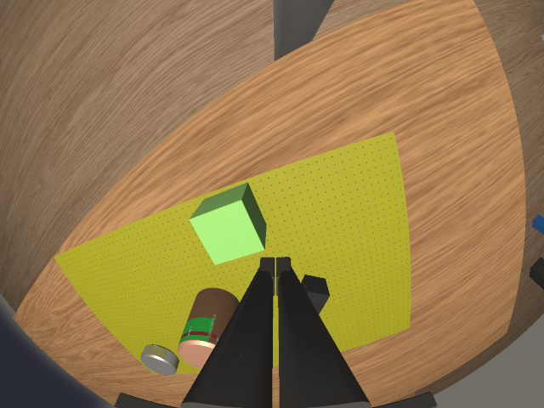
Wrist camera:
Q: Does the surface at (188, 299) fall at a range of less than 0.26 metres from the camera? Return a boolean.
A: false
Q: does the surface at (113, 85) sit closer to the lens than the can at (206, 325) does
Return a boolean.
A: false
Q: How much distance lies between the surface at (394, 235) and the block at (230, 224), point to point?
A: 0.230 metres
